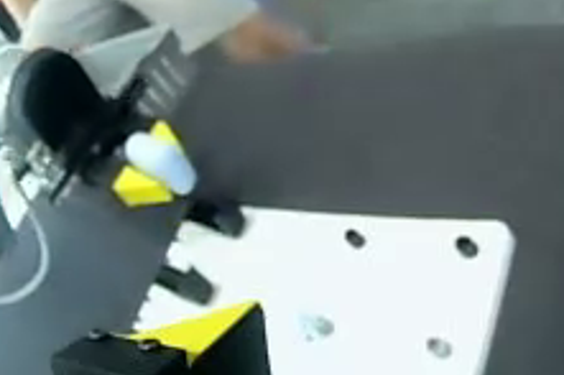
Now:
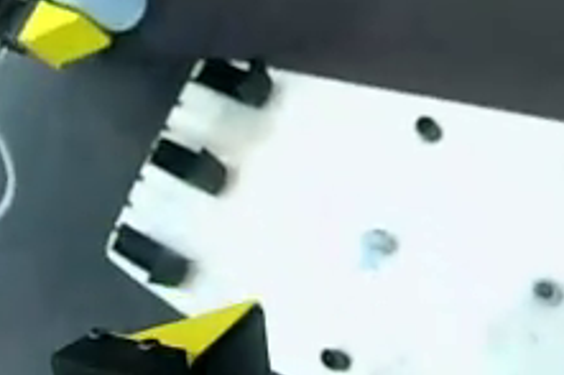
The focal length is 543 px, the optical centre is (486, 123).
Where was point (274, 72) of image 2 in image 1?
[245, 209]
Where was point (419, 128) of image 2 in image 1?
[348, 239]
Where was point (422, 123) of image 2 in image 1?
[349, 235]
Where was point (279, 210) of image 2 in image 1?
hidden
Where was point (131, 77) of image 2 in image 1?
[138, 222]
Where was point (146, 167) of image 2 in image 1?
[152, 288]
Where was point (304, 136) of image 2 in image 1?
[266, 253]
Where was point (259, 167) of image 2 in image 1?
[235, 281]
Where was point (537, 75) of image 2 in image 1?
[437, 186]
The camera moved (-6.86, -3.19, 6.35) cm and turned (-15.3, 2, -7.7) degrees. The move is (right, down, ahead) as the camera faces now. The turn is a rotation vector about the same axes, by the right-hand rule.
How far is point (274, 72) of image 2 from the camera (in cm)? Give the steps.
In image 1: (245, 209)
Lens distortion: too large to triangulate
Depth ≈ 32.5 cm
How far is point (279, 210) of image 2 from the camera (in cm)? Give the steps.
In image 1: hidden, so can't triangulate
Depth ≈ 27.5 cm
